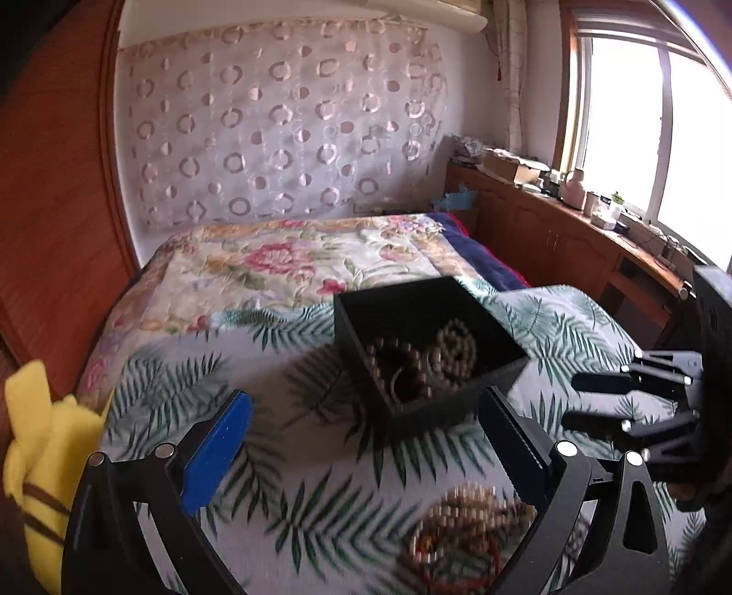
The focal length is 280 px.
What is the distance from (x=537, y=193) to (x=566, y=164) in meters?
0.476

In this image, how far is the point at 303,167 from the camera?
172.0 cm

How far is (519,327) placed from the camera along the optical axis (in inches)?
12.18

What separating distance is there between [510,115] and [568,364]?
2101 mm

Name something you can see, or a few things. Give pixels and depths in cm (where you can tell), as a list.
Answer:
- lighter bead string [452,347]
- black open box [498,341]: 22.8 cm
- dark brown bead bracelet [389,366]
- yellow plush toy [41,462]
- floral quilt [284,265]: 95.4 cm

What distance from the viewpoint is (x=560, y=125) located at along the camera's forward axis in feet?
4.084

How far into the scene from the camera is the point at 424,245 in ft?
3.808

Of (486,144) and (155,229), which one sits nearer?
(155,229)

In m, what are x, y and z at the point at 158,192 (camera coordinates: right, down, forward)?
(-1.452, -0.834, 1.442)

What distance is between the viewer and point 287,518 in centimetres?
14.4

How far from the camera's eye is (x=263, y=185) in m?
1.706

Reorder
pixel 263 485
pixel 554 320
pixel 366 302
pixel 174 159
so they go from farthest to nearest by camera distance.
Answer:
pixel 174 159 → pixel 554 320 → pixel 366 302 → pixel 263 485

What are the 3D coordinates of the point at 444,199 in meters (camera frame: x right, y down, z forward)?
(0.517, -0.738, 1.706)

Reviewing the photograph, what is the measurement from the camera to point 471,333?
0.862 feet

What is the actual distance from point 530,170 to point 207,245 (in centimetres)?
184.0

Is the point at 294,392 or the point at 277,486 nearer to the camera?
the point at 277,486

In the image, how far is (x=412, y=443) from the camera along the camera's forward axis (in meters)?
0.197

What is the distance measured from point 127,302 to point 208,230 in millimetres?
570
